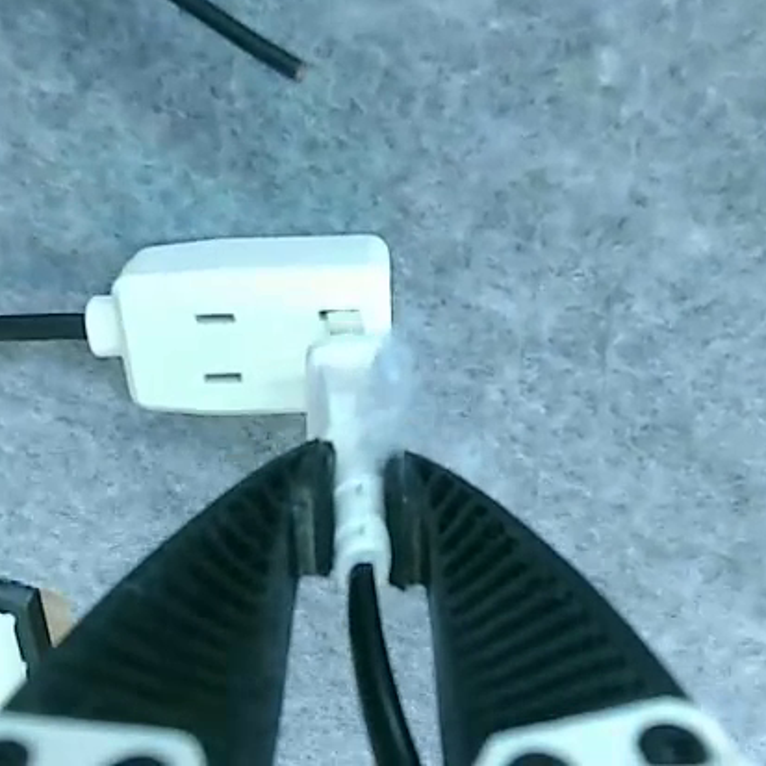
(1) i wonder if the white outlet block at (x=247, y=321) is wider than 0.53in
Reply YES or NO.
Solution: YES
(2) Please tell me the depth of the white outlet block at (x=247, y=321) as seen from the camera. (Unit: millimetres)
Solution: 147mm
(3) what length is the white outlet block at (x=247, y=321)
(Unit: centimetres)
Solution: 5.7cm
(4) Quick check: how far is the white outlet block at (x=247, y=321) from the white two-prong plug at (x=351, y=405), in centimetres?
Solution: 2.8cm
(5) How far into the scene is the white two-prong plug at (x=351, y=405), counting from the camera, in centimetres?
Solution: 13.2cm
